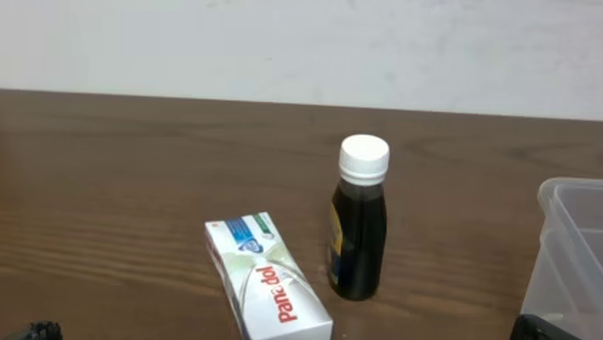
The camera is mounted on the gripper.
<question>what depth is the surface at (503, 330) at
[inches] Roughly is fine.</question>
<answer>Around 12 in.</answer>
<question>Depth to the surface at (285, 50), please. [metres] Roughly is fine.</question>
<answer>0.57 m from the camera.</answer>
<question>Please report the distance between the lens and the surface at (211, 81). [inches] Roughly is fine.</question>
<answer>23 in, roughly.</answer>
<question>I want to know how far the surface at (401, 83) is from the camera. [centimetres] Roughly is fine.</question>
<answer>Roughly 58 cm from the viewpoint.</answer>
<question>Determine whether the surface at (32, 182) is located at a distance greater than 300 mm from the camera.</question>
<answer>Yes</answer>
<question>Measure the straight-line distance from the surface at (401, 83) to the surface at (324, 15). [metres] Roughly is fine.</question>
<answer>Around 0.13 m, point to point.</answer>
